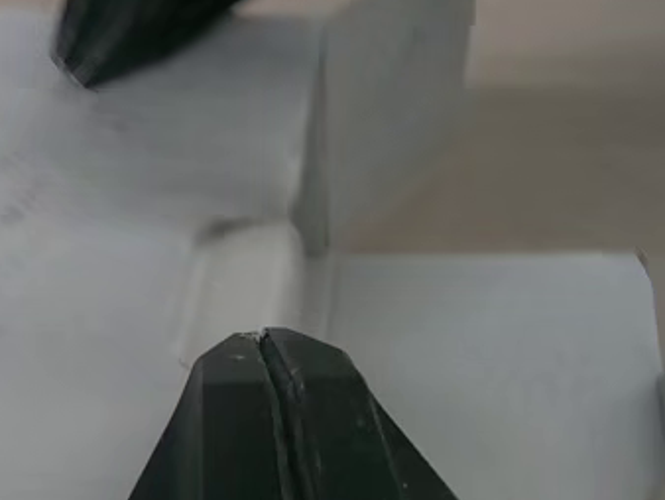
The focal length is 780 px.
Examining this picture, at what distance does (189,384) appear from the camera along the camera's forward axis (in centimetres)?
7.8

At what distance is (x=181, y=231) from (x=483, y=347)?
0.360ft

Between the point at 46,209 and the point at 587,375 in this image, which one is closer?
the point at 46,209

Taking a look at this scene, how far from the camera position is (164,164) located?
15.4cm

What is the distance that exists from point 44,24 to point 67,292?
80 mm

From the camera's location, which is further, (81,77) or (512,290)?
(512,290)

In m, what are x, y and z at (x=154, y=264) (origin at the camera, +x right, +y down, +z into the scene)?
(-0.032, 0.002, 0.139)

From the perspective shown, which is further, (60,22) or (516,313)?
(516,313)

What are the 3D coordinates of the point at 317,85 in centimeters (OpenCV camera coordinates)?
(-0.3, -3.5, 17.1)

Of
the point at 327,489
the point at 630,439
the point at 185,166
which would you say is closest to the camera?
the point at 327,489

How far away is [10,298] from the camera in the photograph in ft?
0.44

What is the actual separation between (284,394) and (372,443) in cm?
1.1

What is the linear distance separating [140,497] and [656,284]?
201 mm

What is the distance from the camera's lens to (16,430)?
0.386 ft

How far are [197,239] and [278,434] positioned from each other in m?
0.08

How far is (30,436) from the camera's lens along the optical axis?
117mm

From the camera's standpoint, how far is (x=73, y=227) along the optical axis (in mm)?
144

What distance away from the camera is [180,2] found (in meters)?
0.16

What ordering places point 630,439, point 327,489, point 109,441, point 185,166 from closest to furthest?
1. point 327,489
2. point 109,441
3. point 185,166
4. point 630,439

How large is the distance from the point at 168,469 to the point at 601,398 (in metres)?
0.17

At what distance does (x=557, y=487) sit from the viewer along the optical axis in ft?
0.64

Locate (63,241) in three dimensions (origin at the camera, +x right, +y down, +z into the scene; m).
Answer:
(-0.051, -0.002, 0.142)

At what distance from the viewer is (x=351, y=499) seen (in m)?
0.06
